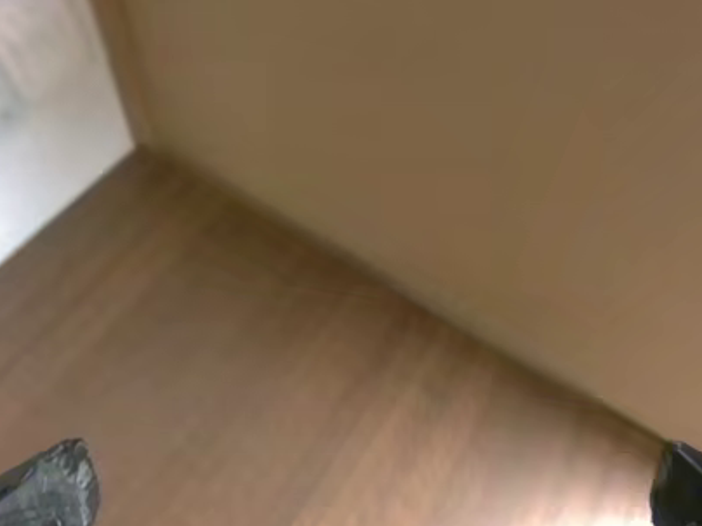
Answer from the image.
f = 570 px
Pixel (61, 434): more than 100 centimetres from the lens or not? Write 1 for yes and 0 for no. 0
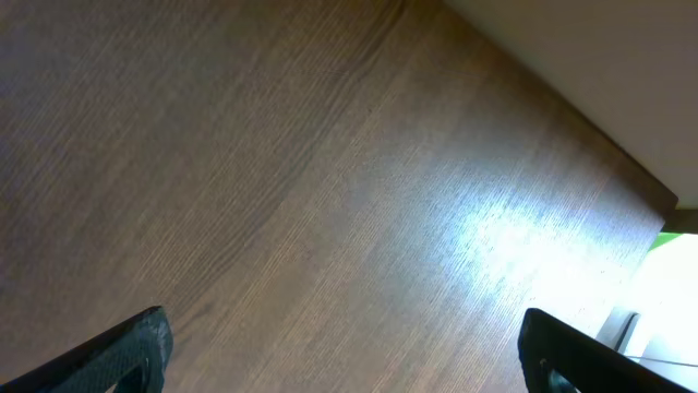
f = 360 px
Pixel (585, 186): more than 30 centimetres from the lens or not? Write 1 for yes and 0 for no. 1
